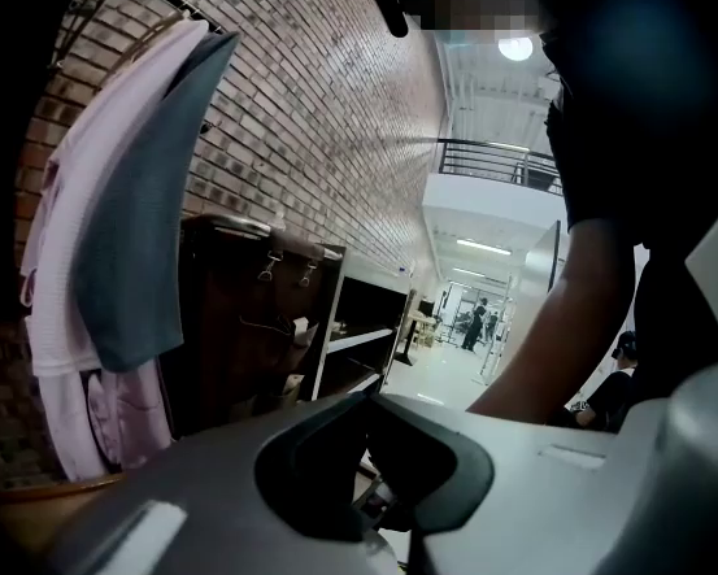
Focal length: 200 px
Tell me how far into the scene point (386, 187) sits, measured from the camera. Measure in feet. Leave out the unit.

5.7

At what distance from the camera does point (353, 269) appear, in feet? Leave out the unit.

1.9

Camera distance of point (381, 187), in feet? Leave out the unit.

5.4

